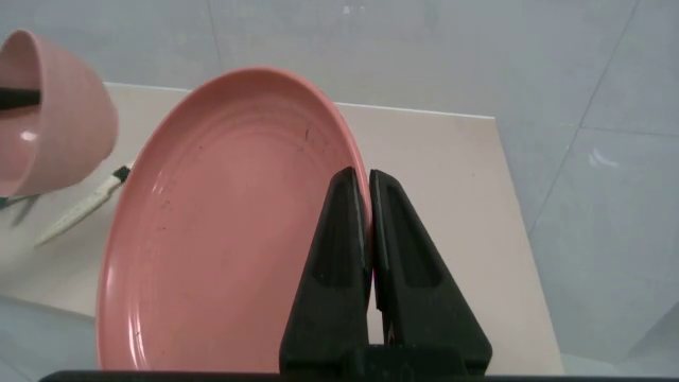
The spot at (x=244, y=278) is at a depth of sixteen centimetres.
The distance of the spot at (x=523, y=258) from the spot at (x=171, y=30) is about eighty-four centimetres.
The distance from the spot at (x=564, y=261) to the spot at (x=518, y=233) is fifty-seven centimetres.
